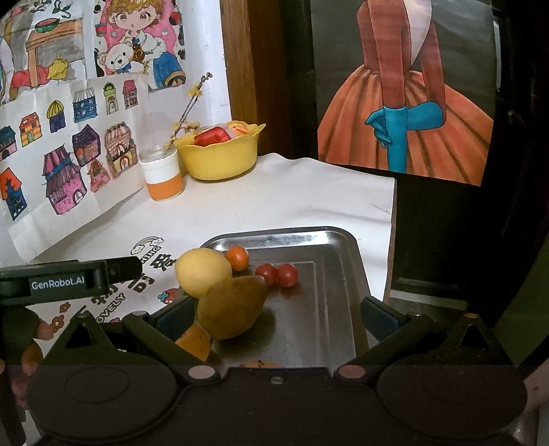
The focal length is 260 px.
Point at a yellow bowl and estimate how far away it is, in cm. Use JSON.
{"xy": [222, 160], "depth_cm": 50.3}
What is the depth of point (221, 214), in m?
0.44
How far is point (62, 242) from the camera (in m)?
0.34
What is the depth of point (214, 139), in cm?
50.6
